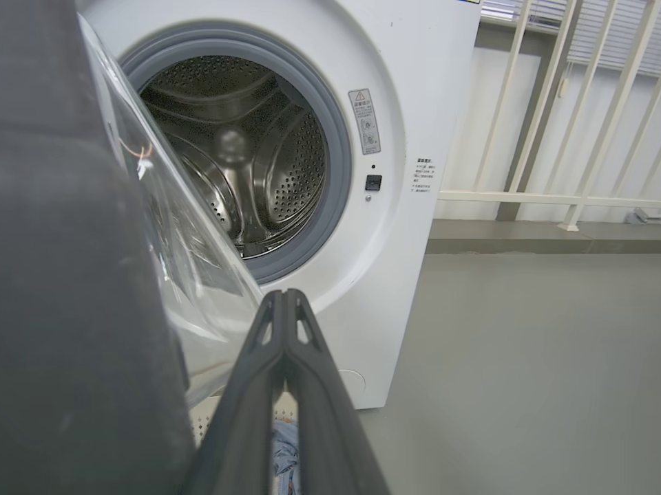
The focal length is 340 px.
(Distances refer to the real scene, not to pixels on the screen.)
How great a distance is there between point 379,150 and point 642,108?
1.607 m

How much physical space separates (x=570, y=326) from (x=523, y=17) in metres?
1.008

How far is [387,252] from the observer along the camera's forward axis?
50.5 cm

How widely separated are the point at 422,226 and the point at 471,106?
3.497 feet

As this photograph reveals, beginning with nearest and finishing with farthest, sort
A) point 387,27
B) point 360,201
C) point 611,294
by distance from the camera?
point 387,27 → point 360,201 → point 611,294

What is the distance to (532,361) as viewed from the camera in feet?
2.862

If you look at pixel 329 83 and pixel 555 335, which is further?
pixel 555 335

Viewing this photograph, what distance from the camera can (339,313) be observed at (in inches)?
20.95

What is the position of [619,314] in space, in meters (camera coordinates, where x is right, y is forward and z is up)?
(0.889, 1.123, -0.207)

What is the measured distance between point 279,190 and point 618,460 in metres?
0.815

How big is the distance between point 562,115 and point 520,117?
0.545 feet

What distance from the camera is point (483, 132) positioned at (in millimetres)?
1418

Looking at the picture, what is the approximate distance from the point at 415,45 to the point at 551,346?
0.869 meters

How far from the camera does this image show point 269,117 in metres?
0.647

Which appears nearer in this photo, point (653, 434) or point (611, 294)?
point (653, 434)

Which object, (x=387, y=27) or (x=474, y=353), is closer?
(x=387, y=27)

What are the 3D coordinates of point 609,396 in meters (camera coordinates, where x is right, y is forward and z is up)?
(0.611, 0.795, -0.327)

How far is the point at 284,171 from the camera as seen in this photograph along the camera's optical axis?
71.9cm

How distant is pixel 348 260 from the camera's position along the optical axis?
1.684ft

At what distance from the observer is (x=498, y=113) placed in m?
1.356

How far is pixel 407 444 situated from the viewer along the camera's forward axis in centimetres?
62.0

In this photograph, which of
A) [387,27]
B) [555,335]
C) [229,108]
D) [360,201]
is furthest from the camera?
[555,335]

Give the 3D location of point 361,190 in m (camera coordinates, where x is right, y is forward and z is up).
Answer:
(0.042, 0.473, 0.077)
